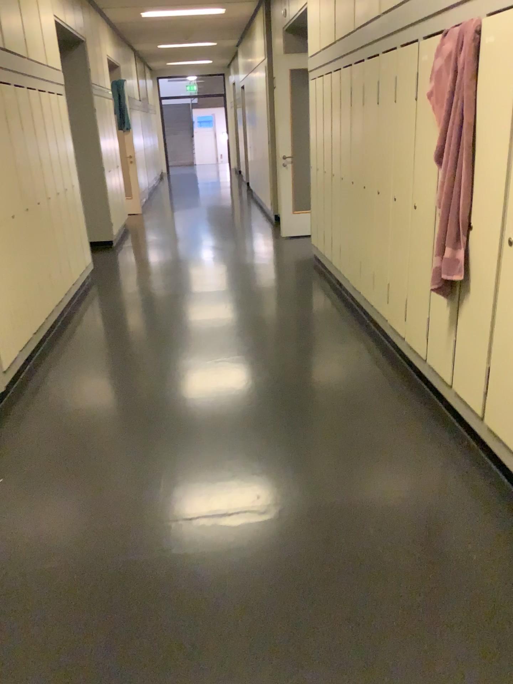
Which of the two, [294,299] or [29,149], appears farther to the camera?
[294,299]

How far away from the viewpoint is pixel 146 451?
2.69m

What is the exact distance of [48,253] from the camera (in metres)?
4.20

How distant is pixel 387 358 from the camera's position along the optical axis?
359 centimetres

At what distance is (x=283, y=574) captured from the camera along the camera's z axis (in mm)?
1916

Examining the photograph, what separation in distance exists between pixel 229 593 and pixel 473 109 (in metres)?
2.02

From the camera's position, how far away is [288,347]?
3.82m

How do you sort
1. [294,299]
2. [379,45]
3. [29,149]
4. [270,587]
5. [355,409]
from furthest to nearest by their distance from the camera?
[294,299] → [29,149] → [379,45] → [355,409] → [270,587]

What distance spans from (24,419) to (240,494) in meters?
1.43

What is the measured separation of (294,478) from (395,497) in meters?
0.43

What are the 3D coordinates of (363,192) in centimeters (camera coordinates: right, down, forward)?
(75, -98, 391)

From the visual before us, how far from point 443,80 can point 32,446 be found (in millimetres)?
2558

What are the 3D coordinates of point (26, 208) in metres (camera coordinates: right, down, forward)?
(-1.53, -0.85, 3.80)

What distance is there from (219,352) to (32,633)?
2.24 metres

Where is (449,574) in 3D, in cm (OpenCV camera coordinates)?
(64, 80, 188)

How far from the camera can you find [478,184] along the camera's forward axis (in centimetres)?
227

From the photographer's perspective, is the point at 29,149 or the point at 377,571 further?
the point at 29,149

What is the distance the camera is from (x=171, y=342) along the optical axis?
13.2 ft

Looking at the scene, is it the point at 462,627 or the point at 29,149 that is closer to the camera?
the point at 462,627

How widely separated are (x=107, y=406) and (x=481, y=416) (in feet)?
6.40

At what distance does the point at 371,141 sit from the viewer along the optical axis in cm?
363

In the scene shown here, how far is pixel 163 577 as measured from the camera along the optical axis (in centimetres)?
194

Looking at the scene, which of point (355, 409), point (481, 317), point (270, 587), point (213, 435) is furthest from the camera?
point (355, 409)
